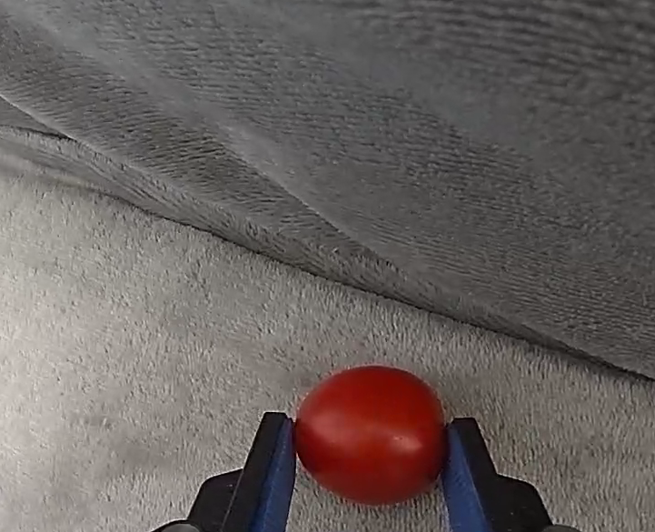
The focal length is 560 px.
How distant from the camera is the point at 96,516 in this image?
0.127 m

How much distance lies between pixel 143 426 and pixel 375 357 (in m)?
0.063

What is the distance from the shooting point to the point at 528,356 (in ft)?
0.401

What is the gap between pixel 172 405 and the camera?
13.7cm

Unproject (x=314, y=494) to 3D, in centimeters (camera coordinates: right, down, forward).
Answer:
(-0.3, 5.1, 11.9)

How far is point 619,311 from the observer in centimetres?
8.6

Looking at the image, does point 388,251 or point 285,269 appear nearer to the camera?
point 388,251

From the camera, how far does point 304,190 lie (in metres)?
0.104

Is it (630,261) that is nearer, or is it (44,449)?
(630,261)

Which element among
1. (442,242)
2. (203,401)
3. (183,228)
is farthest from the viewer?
(183,228)

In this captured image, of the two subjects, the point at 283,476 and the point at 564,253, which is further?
the point at 283,476

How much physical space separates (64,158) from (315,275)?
0.331 feet

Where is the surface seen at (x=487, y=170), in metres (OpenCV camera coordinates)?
(0.021, -0.012, 0.070)

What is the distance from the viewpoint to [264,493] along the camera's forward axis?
0.298ft

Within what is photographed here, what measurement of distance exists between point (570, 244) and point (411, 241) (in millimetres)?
34

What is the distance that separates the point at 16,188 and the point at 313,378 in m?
0.140

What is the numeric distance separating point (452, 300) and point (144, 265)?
0.292 feet

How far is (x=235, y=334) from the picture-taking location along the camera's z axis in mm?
142

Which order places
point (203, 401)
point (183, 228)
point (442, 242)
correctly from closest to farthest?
point (442, 242) → point (203, 401) → point (183, 228)

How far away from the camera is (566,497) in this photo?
106mm

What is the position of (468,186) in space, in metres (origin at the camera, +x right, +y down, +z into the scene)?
(0.019, -0.011, 0.076)

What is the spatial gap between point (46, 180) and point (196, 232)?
0.241ft

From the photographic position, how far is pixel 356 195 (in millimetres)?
97
